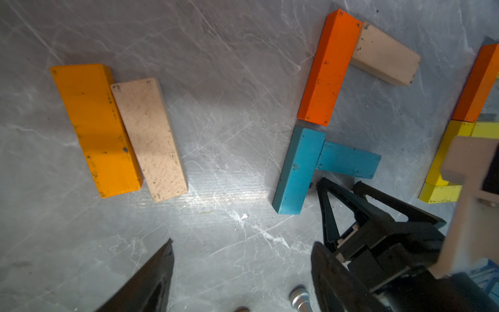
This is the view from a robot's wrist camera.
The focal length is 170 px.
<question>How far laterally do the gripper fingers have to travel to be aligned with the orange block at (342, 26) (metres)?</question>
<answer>Centering the tool tip on the orange block at (342, 26) calls for a sideways translation of 0.085 metres right.</answer>
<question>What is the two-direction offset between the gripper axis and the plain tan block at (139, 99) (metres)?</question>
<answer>The sideways and vertical offset from the gripper's axis to the plain tan block at (139, 99) is 0.074 metres left and 0.064 metres up.</answer>
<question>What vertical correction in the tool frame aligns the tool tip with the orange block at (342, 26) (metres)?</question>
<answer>The up/down offset of the orange block at (342, 26) from the tool axis, in the gripper frame, is 0.111 metres up.</answer>
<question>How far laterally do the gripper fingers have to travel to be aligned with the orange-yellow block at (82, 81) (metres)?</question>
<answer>Centering the tool tip on the orange-yellow block at (82, 81) calls for a sideways translation of 0.104 metres left.</answer>
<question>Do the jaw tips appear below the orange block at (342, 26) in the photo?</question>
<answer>Yes.</answer>
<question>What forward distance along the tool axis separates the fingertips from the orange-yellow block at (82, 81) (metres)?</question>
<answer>The fingertips would draw even with the orange-yellow block at (82, 81) after a forward move of 0.057 metres.</answer>
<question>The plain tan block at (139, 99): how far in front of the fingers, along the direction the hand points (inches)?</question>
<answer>Only counting the approach direction, the plain tan block at (139, 99) is forward of the fingertip plane by 2.5 inches.</answer>
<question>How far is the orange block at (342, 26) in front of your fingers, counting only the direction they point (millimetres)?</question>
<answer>To be level with the orange block at (342, 26), the gripper must still advance 118 millimetres.</answer>
